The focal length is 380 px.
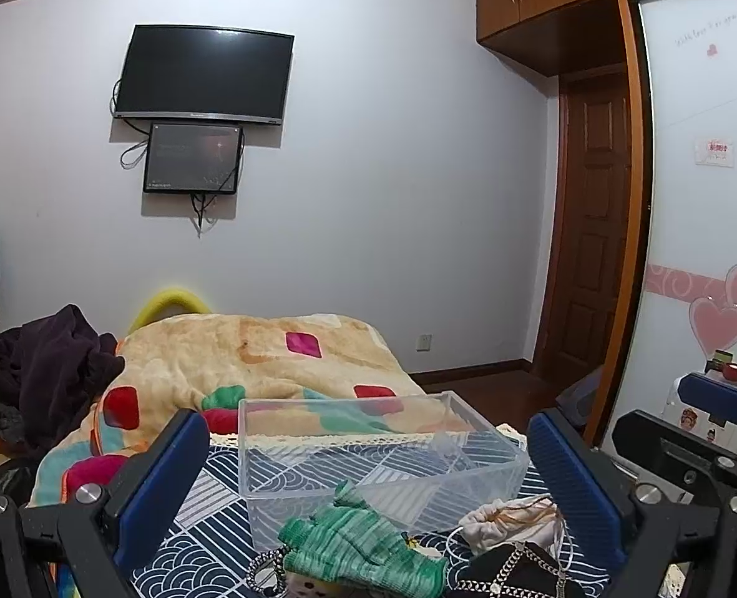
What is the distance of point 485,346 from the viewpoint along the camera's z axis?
231.1 centimetres

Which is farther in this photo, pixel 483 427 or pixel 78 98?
pixel 78 98

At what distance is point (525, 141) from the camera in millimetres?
2102

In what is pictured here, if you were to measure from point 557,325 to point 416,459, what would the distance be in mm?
2112

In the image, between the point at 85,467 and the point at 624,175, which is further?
the point at 624,175

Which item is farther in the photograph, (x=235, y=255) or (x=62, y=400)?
(x=235, y=255)

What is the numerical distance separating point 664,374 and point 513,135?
1.62 meters

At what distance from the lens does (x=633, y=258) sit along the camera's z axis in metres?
1.14

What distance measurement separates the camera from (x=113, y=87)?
116.6 cm

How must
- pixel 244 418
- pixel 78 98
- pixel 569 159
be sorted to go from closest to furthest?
pixel 244 418 < pixel 78 98 < pixel 569 159

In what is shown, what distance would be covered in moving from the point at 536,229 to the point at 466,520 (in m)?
2.33

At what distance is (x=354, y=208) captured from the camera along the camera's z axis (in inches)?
69.01

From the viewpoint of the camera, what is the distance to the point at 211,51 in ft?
4.12

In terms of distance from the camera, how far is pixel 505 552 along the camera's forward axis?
0.726ft

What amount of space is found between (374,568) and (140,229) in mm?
1574

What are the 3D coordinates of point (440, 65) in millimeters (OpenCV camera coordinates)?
(383, -1251, 1761)

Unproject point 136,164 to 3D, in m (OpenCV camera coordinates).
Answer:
(-0.951, -0.554, 1.303)

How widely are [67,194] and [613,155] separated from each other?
2.73 m

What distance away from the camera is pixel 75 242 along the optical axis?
1.25 metres

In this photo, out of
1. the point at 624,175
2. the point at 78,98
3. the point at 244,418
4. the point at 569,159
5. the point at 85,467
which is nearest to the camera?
the point at 244,418

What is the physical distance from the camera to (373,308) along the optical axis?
75.50 inches

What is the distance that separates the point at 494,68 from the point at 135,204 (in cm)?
205.1

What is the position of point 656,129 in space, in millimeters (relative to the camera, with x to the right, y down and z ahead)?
(1066, -633, 1019)
